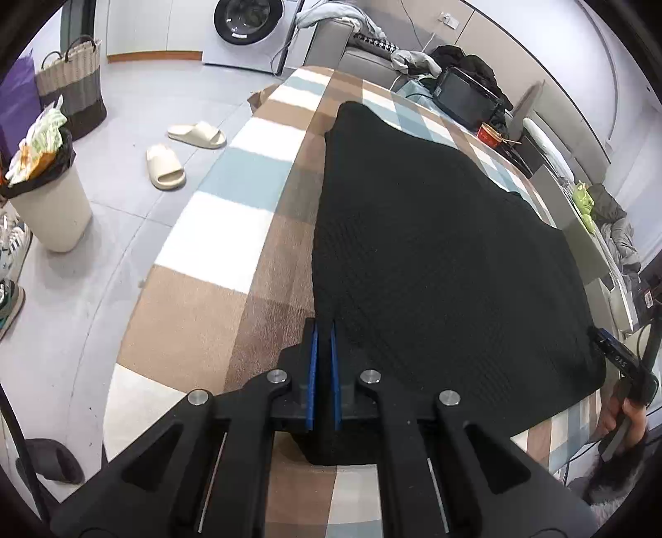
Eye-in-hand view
Between pixel (193, 74) and the black knit garment @ (435, 248), the nearer to the camera turns out to be the black knit garment @ (435, 248).
The image puts pixel (391, 88) at a depth of 140 centimeters.
Pixel (301, 142) is farther from the camera than the checked blanket @ (232, 177) by 6 centimeters.
